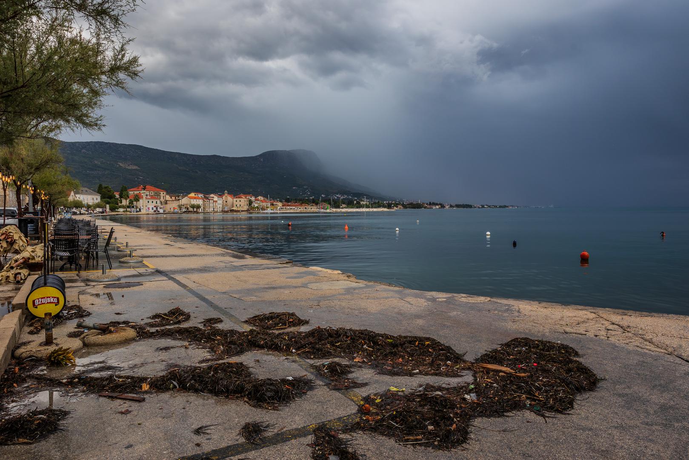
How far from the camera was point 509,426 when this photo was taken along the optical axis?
11.8 ft

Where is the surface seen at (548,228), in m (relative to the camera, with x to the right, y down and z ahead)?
(36.44, -0.34, 72.81)

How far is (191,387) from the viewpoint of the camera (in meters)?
4.31

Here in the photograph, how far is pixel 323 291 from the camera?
10.3 m

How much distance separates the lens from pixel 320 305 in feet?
28.5

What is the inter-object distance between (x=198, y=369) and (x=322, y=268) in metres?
10.5

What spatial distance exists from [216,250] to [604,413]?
20508 mm

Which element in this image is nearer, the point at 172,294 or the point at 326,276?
the point at 172,294

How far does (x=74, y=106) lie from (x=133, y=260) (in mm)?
9551

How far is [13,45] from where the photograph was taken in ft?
17.1

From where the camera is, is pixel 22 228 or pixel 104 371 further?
pixel 22 228

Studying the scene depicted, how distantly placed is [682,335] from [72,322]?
995 cm

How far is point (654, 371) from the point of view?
493cm

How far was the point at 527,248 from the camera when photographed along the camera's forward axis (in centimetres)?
3631

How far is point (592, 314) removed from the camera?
26.8ft

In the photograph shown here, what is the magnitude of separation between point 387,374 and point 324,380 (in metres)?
0.77

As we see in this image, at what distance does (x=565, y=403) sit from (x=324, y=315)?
4.56 metres

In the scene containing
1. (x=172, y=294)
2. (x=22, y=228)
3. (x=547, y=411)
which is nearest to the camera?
(x=547, y=411)

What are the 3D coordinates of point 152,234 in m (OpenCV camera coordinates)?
(-16.77, 0.43, 35.66)

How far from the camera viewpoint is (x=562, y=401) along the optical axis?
4.07m

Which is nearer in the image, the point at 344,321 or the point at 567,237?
the point at 344,321

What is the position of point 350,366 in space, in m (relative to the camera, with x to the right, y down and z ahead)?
(0.08, 1.68, 5.04)

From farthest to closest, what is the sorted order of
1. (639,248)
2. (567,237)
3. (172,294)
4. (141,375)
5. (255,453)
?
(567,237)
(639,248)
(172,294)
(141,375)
(255,453)
